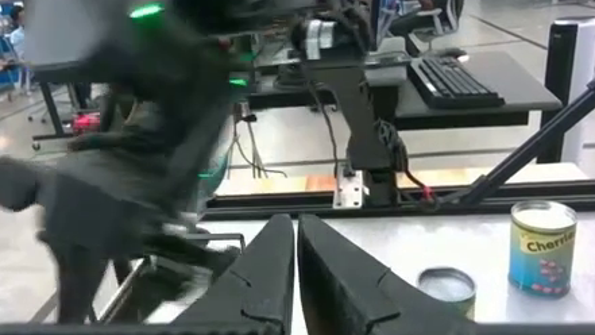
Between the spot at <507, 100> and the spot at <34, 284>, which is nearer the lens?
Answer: spot at <507, 100>
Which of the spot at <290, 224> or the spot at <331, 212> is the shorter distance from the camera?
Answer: spot at <290, 224>
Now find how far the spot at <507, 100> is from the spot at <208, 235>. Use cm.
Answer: 77.6
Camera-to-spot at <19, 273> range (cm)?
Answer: 232.5
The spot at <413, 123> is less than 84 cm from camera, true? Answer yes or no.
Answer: no
